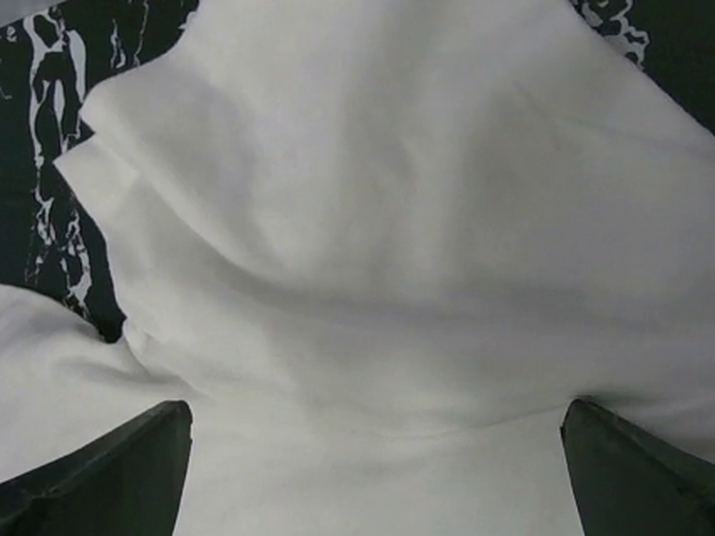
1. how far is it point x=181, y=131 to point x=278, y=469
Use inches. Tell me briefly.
In the real scene, point x=181, y=131 and point x=278, y=469 are separated by 4.5in, point to point.
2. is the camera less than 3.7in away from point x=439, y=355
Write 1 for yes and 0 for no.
0
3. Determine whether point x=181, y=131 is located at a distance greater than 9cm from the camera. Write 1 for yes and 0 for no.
1
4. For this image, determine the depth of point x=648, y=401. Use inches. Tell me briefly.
Relative to the camera, point x=648, y=401 sits at a depth of 5.5in.
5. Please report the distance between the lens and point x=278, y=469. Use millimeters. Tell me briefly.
The depth of point x=278, y=469 is 205mm.
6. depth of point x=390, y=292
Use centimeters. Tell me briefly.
Point x=390, y=292 has a depth from the camera of 17.8cm.
